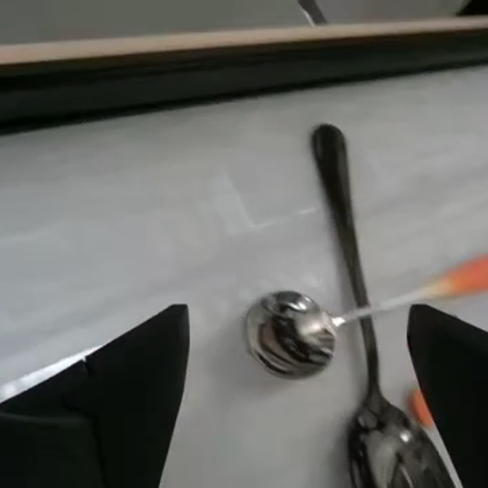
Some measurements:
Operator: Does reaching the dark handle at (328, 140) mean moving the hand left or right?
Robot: right
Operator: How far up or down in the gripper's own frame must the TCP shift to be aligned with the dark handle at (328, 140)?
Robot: 3.1 cm up
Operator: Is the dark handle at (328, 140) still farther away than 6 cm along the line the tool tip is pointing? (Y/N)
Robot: Y
